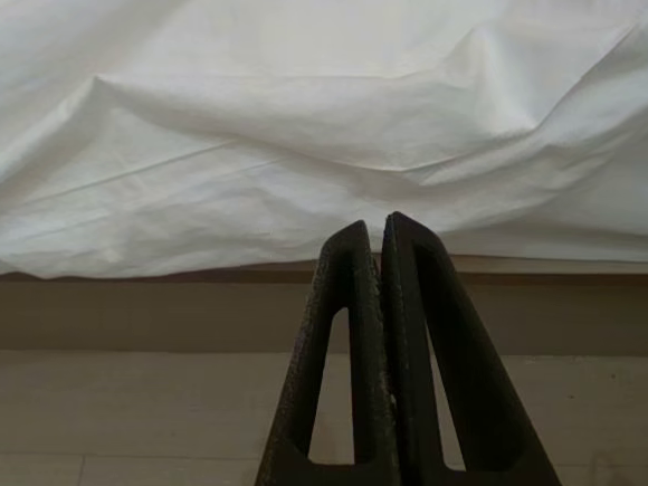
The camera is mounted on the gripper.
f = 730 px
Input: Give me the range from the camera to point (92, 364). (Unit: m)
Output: From where the picture was taken, point (92, 364) is about 0.881 m away.
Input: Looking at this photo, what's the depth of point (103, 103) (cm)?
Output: In this image, the depth of point (103, 103) is roughly 34.9 cm.
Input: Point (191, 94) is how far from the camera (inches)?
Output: The estimated depth of point (191, 94) from the camera is 13.0 in.
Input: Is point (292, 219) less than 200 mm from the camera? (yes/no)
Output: No.
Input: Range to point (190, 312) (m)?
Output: In camera coordinates, point (190, 312) has a depth of 0.904 m.
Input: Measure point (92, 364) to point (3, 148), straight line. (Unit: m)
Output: Point (3, 148) lies at a distance from point (92, 364) of about 0.576 m.
